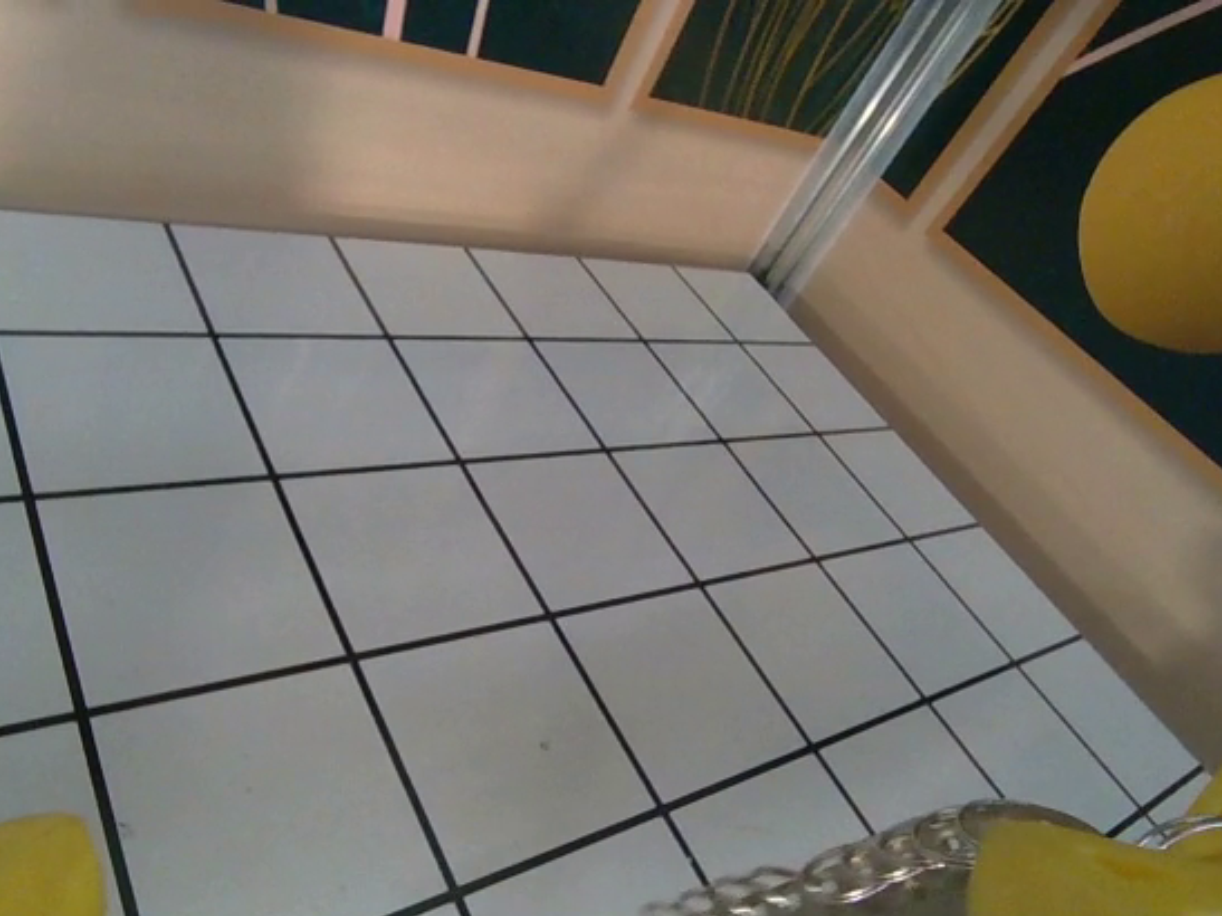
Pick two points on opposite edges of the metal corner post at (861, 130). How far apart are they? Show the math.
Real size ≈ 5.7 cm
Endpoints: (841, 116), (896, 155)
Apparent size = √((896 - 841)² + (155 - 116)²) = 67 px
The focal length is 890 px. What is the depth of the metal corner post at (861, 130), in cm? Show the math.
Distance = focal length · real size / apparent size = 890 · 5.7 / 67 = 75.7 cm
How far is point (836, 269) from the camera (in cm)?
79.9
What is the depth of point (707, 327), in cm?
67.6
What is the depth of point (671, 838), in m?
0.355
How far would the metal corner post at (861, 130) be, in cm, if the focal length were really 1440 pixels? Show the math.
Distance = focal length · real size / apparent size = 1440 · 5.7 / 67 = 122.5 cm
